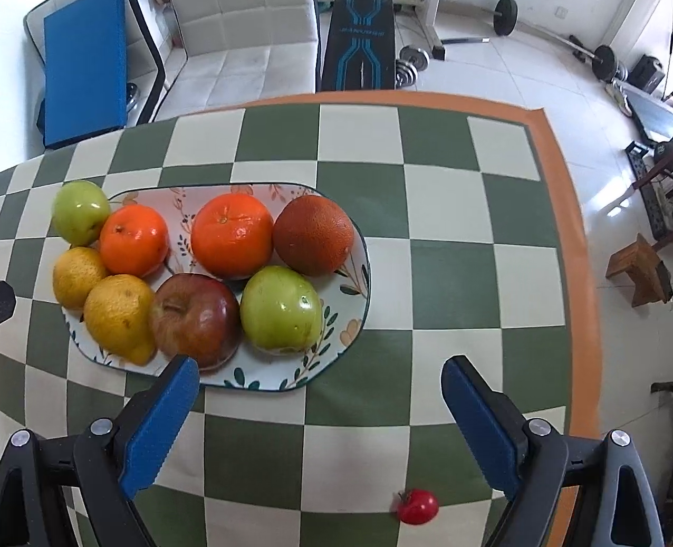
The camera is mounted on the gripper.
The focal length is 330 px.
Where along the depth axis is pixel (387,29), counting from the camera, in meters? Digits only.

1.132

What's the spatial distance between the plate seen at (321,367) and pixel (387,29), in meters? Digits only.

1.486

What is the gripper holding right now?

The gripper isn't holding anything.

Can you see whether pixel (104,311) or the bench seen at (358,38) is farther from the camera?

bench seen at (358,38)

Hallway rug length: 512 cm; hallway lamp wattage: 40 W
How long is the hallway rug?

The hallway rug is 512 cm long.

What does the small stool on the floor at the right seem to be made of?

Wood

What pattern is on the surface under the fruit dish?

Green and white checks

